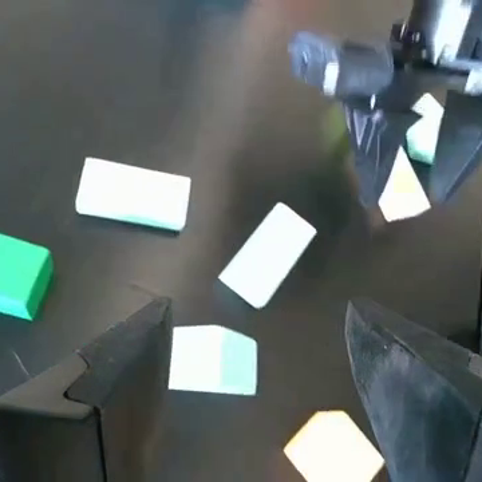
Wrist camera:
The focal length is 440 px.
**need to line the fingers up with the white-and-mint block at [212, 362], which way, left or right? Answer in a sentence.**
The white-and-mint block at [212, 362] is positioned to the gripper's left.

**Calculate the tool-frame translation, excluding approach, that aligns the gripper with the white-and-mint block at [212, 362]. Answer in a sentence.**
To line the gripper up with the white-and-mint block at [212, 362] in its own frame, it should move 1.7cm left and 7.1cm down.

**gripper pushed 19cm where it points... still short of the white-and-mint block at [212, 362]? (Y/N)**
N.

